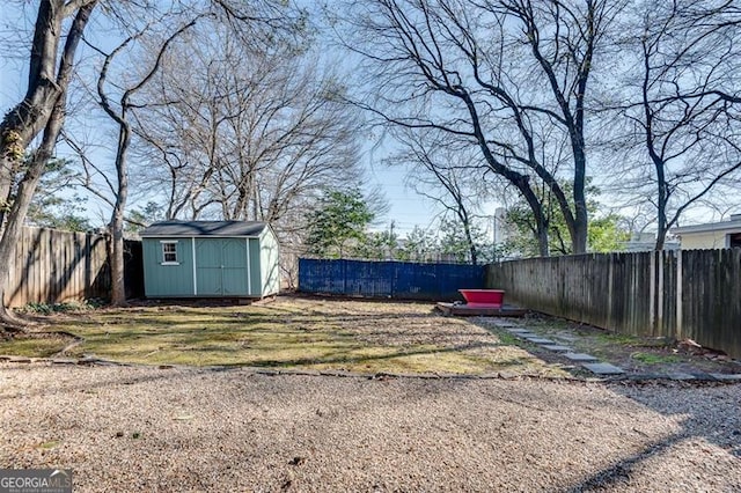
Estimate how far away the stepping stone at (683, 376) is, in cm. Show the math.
Endpoints: (669, 376), (695, 376)
True size ~ 24.8 cm
Apparent size = 695 - 669 = 26 px
Focal length ~ 410 px
Distance = focal length * true size / apparent size = 410 * 24.8 / 26 = 391.1 cm
